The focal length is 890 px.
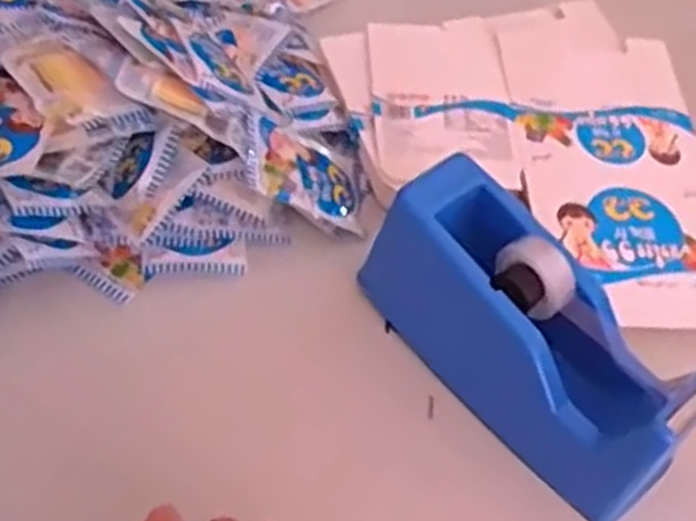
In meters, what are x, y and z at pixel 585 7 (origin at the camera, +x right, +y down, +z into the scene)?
(0.196, -0.209, 0.729)

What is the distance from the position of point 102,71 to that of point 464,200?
0.230 metres

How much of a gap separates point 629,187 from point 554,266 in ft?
0.547

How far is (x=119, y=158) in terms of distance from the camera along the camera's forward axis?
52.9cm

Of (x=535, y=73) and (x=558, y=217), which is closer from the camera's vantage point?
(x=558, y=217)

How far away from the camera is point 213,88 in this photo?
1.788ft

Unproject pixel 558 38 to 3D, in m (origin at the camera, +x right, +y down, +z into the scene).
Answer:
(0.165, -0.174, 0.692)

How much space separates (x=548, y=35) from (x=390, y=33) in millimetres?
125

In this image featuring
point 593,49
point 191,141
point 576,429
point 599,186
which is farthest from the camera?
point 593,49

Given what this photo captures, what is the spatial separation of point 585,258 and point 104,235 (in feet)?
1.013

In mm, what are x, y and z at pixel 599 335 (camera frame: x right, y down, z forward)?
(138, 41, 492)

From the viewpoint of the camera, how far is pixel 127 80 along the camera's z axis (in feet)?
1.705

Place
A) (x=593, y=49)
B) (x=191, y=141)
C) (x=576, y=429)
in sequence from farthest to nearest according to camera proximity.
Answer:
(x=593, y=49) → (x=191, y=141) → (x=576, y=429)

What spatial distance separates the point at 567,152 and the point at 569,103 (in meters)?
0.046

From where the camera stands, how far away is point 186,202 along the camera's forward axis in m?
0.565

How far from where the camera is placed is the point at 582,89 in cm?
66.4

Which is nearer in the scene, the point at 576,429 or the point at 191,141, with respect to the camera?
the point at 576,429

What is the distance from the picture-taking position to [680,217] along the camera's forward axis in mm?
612

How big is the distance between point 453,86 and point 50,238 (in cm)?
30.8

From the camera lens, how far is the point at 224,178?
1.829 feet

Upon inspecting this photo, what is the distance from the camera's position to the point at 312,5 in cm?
71.7

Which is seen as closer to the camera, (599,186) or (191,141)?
(191,141)

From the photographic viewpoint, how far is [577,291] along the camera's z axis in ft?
1.604
